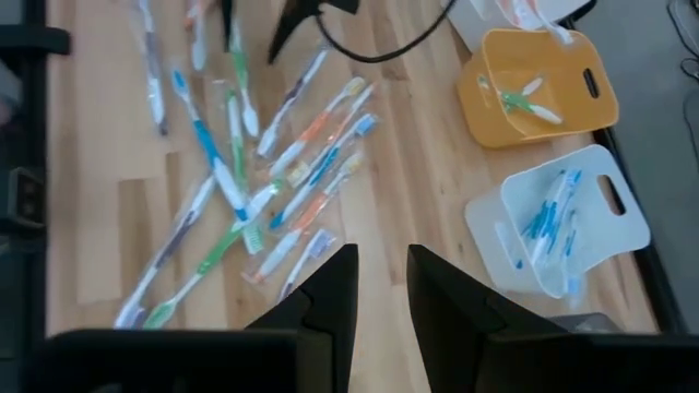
Is the white toothbrush at <234, 195> located at the right of the gripper, in this picture? Return a boolean.
false

What advance is still needed to bring the fingertips level with the white toothbrush at <234, 195>? (in millimeters)
The remaining forward travel before the fingers are even with the white toothbrush at <234, 195> is 228 millimeters.

